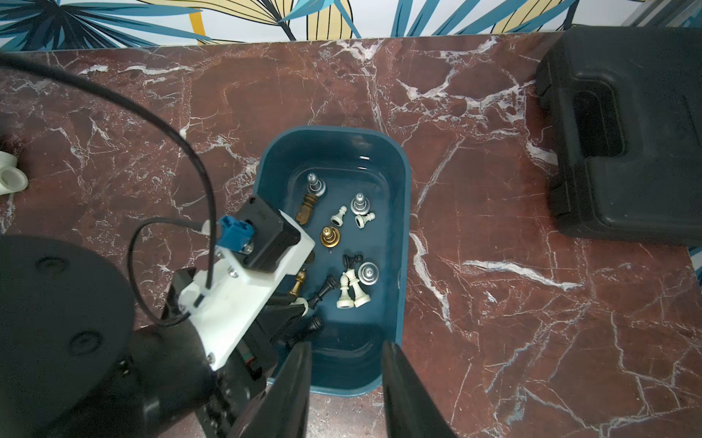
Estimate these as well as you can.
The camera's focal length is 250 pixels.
To center the black case at pixel (618, 78) on the tool axis, the gripper moves 0.30 m right and 0.09 m up.
The along-axis distance from the fingertips to the black case at pixel (618, 78) works out to 0.24 m.
